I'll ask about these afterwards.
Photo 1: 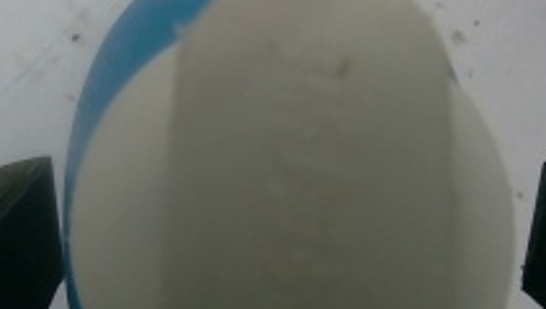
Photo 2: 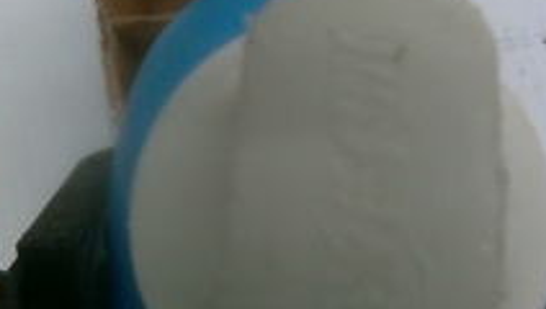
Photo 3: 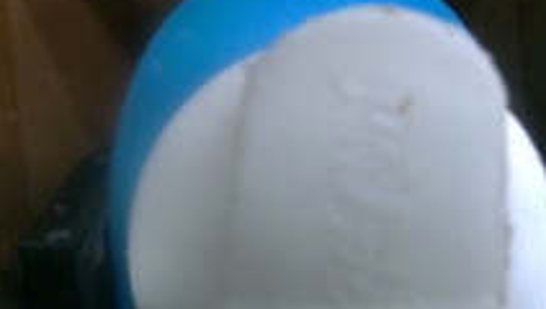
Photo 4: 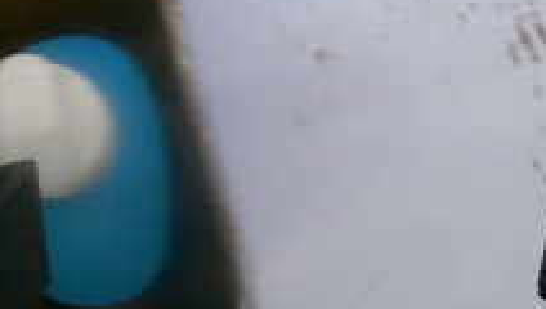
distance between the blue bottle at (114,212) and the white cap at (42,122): 4 cm
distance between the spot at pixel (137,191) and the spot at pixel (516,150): 26 cm
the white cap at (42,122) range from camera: 13 cm
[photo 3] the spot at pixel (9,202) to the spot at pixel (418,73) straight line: 6 cm
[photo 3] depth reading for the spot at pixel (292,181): 6 cm
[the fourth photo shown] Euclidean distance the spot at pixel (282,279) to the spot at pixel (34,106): 22 cm
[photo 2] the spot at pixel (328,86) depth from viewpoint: 6 cm
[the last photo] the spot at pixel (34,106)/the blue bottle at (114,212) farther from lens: the blue bottle at (114,212)
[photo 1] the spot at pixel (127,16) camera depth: 23 cm
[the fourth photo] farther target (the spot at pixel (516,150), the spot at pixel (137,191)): the spot at pixel (516,150)
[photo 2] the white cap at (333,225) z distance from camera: 6 cm
